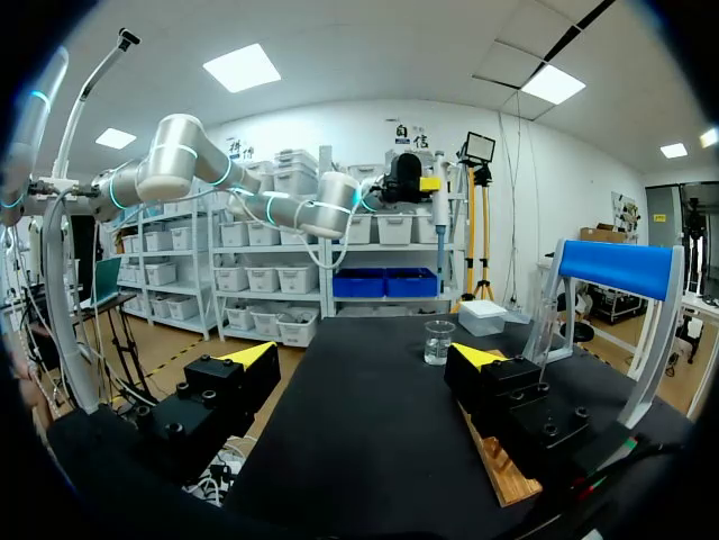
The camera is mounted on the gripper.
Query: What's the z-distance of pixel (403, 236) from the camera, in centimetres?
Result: 180.9 centimetres
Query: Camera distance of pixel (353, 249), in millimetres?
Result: 1884 millimetres
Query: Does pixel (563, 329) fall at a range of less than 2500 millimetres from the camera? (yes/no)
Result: Yes
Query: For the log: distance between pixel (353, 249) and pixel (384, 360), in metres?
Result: 1.435 metres
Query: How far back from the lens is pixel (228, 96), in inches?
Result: 71.1 inches
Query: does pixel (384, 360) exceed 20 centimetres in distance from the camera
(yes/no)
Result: Yes
